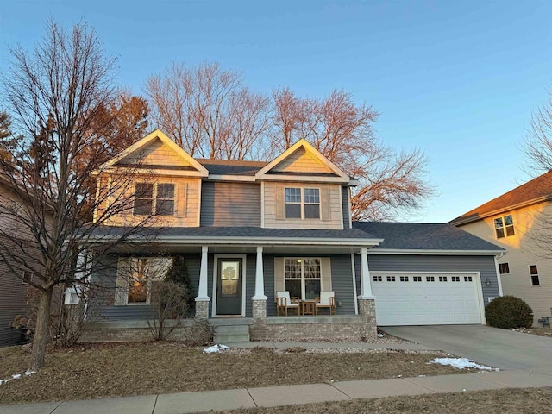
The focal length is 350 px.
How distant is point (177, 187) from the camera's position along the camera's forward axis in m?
12.1

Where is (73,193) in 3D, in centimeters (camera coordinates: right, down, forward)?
(-395, -26, 685)

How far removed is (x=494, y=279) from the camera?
44.3 ft

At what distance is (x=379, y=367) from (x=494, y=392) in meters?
2.02

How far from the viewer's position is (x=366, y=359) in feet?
24.9

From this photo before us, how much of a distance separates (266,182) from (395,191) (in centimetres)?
1259

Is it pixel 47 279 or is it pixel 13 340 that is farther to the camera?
pixel 13 340

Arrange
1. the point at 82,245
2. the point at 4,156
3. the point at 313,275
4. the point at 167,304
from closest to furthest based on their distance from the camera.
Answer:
the point at 4,156 < the point at 82,245 < the point at 167,304 < the point at 313,275

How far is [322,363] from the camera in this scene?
7129 mm

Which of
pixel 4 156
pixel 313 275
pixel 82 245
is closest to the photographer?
pixel 4 156

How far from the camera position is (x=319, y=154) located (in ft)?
42.6

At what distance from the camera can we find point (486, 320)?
511 inches

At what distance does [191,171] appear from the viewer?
1221 cm

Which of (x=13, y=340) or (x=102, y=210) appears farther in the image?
(x=13, y=340)

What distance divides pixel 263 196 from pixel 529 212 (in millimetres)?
13277

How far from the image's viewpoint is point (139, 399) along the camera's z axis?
505 centimetres

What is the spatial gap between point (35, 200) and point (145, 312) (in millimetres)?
5956

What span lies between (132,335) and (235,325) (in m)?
2.81

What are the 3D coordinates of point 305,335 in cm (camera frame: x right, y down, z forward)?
(87, 376, 1024)

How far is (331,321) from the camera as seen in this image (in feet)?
34.1

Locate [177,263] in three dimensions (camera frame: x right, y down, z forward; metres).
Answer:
(-3.17, 1.81, 11.26)

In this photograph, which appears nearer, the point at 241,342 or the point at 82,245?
the point at 82,245

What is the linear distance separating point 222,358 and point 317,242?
4.75m
